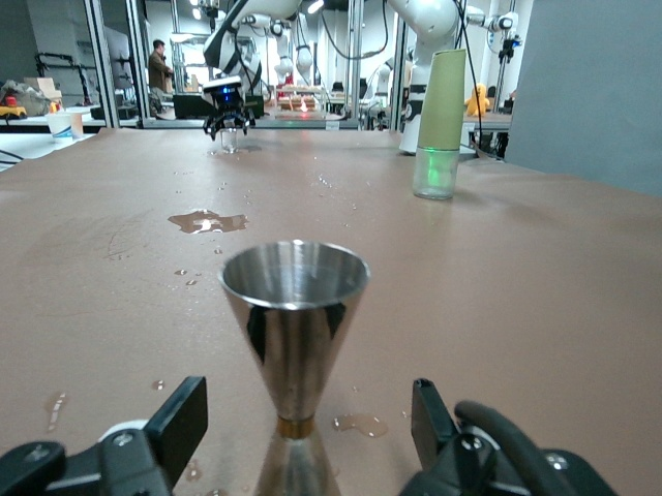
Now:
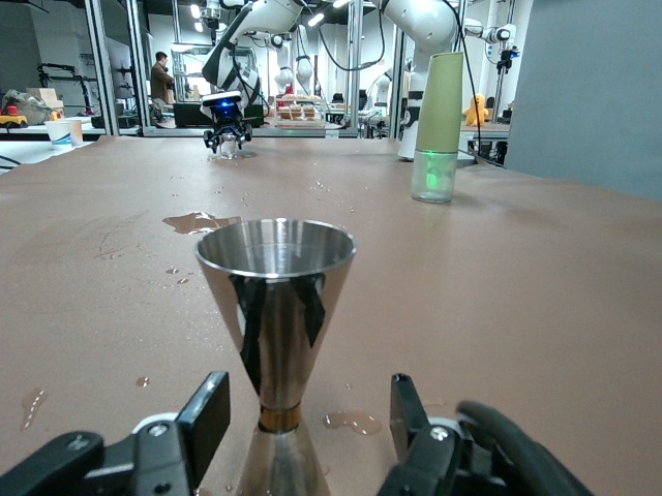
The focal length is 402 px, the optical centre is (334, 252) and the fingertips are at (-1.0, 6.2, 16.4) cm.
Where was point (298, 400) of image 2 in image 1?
[313, 411]
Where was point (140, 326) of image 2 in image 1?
[152, 328]
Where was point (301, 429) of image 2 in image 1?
[315, 436]
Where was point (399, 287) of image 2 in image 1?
[402, 287]
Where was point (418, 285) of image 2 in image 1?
[420, 285]
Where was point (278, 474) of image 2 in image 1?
[294, 478]
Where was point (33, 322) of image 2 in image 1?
[49, 325]
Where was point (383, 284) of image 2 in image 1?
[386, 284]
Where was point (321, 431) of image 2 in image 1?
[330, 433]
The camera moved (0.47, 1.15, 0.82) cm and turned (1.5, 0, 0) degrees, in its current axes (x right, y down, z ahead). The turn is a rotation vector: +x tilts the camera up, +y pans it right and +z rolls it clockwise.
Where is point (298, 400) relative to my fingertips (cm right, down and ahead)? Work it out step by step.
Match in image 1: (313, 411)
Lens distortion: small
With the camera's turn undone = (313, 411) rotated by (-1.5, 0, 0) degrees = (313, 423)
Shift in y = 423 - 400 = 23 px
Pixels from centre = 423 - 252 = 171 px
Depth = (focal length * move down - pixels from centre * move ahead) / shift = (402 * 1.15 - 171 * 0.82) / 23 = (462.3 - 140.22) / 23 = 322.08 / 23 = 14.0 cm
Right of the camera = (x - centre x) * depth / focal length = (298 - 334) * 14.0 / 402 = -1.3 cm
Down from the camera = (y - centre y) * depth / focal length = (400 - 252) * 14.0 / 402 = 5.2 cm
Offset = (right, down, depth) - fingertips = (-1.3, 5.2, 14.0) - (-1.0, 6.2, 16.4) = (-0.3, -1.0, -2.4) cm
Between the fingers? maybe
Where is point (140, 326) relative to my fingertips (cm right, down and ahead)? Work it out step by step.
Match in image 1: (152, 328)
Lens distortion: small
With the camera's turn undone = (152, 328) rotated by (-1.5, 0, 0) degrees = (151, 339)
Shift in y = 339 - 326 = 13 px
Pixels from centre = 339 - 252 = 87 px
Depth = (focal length * move down - pixels from centre * move ahead) / shift = (402 * 1.15 - 87 * 0.82) / 13 = (462.3 - 71.34) / 13 = 390.96 / 13 = 30.1 cm
Right of the camera = (x - centre x) * depth / focal length = (140 - 334) * 30.1 / 402 = -14.5 cm
Down from the camera = (y - centre y) * depth / focal length = (326 - 252) * 30.1 / 402 = 5.5 cm
Offset = (right, down, depth) - fingertips = (-14.5, 5.5, 30.1) - (-1.0, 6.2, 16.4) = (-13.5, -0.7, 13.7) cm
Between the fingers? no
